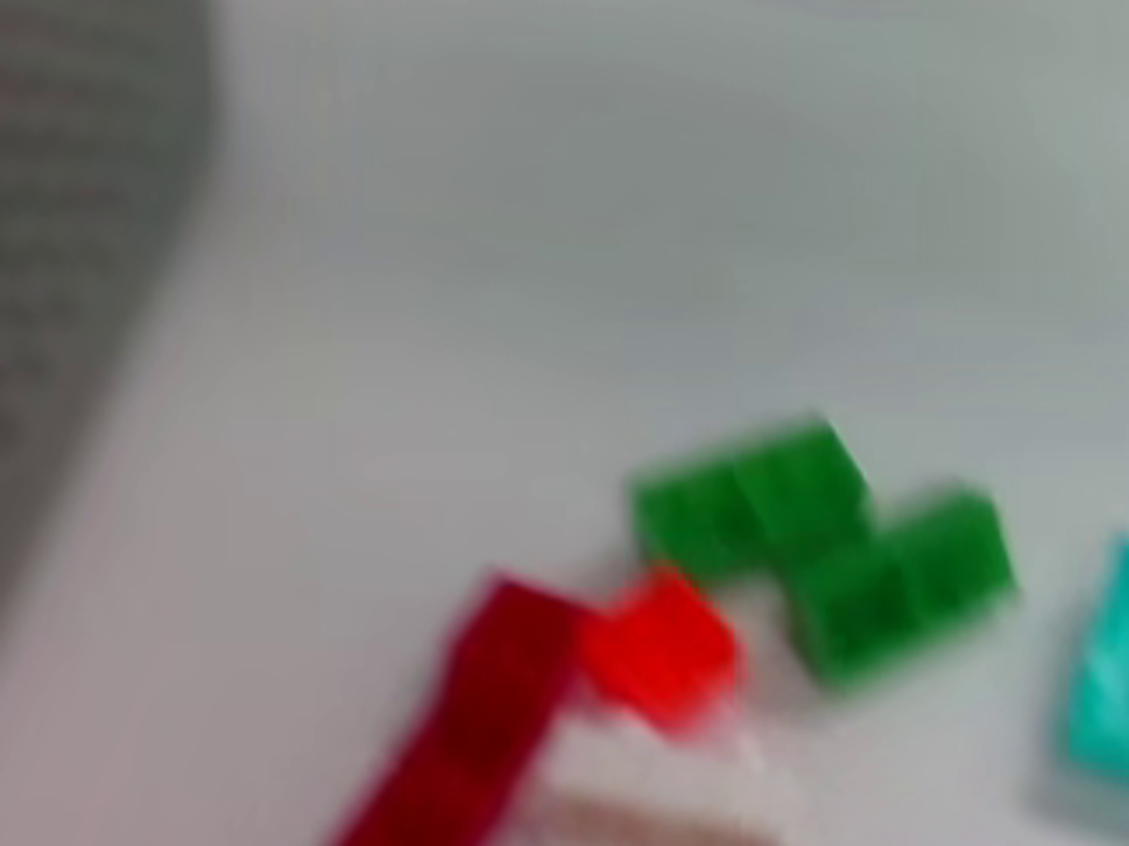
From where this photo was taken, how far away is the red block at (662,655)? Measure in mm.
approx. 283 mm
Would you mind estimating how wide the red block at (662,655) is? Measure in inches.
approx. 0.7 in
